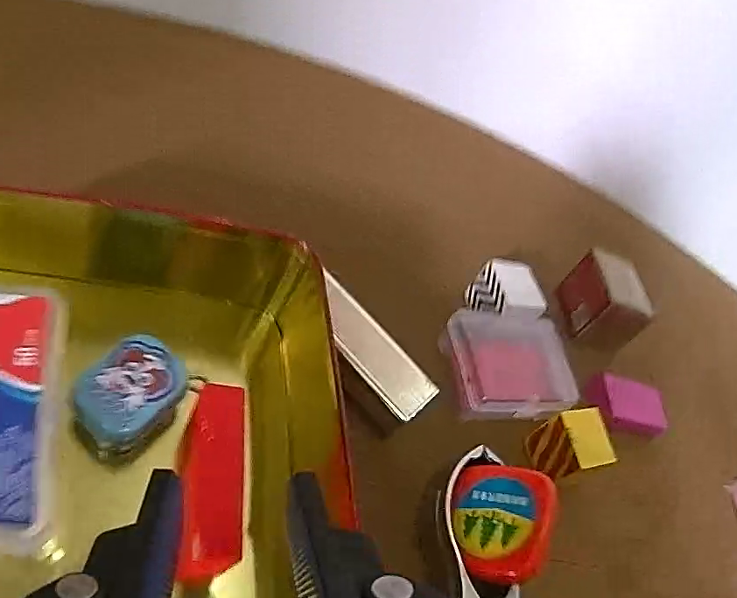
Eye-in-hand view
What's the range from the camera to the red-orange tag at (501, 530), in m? 0.197 m
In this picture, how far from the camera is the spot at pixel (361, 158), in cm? 38.7 cm
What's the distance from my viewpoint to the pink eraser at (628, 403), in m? 0.333 m
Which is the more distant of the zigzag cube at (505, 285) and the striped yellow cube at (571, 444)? the zigzag cube
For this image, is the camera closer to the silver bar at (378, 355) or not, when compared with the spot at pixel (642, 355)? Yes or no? yes
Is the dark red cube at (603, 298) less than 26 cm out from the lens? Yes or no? no
